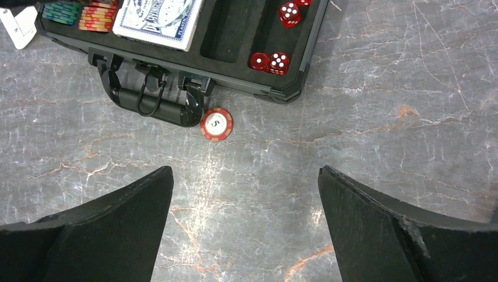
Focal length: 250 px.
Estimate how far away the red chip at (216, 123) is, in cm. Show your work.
Physical size ≈ 4.0 cm
Opposite edges: (209, 139), (224, 109)
Size in the image = √((224 − 209)² + (139 − 109)²) = 34 px
Depth = focal length × physical size / size in the image = 250 × 4.0 / 34 = 29.4 cm
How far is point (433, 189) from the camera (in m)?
0.253
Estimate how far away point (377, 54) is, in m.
0.275
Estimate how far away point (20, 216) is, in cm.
35.0
